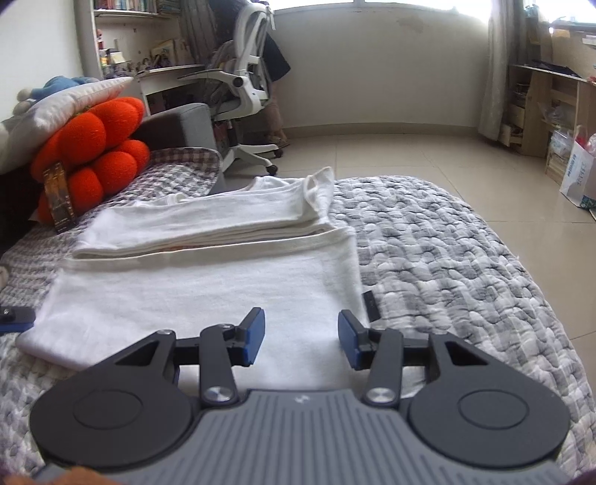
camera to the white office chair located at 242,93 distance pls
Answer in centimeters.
117.8 cm.
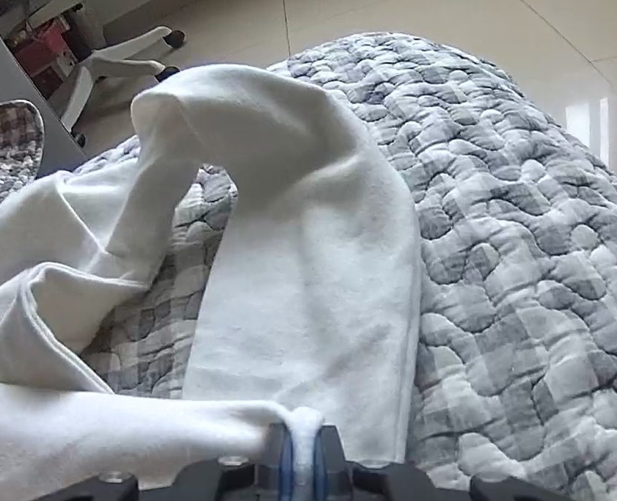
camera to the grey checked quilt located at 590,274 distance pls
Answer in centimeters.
18.7 cm.
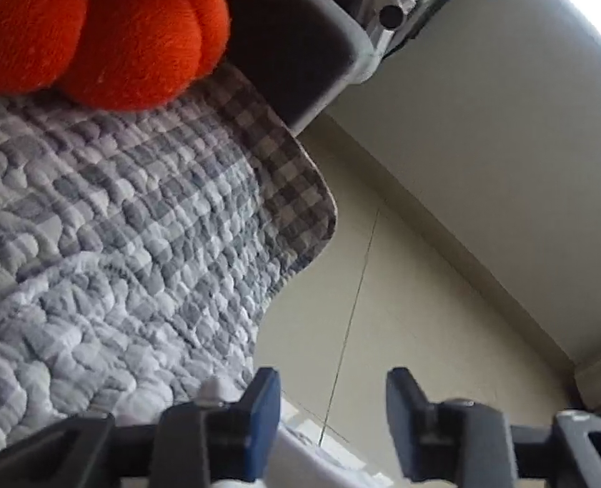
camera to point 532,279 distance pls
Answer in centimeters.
210.9 cm.
